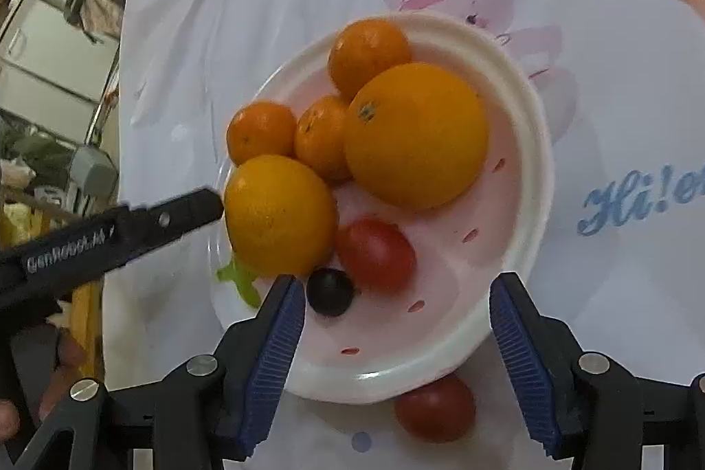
width of the red tomato at (376,253), in millimetres? Number only.
=> 30
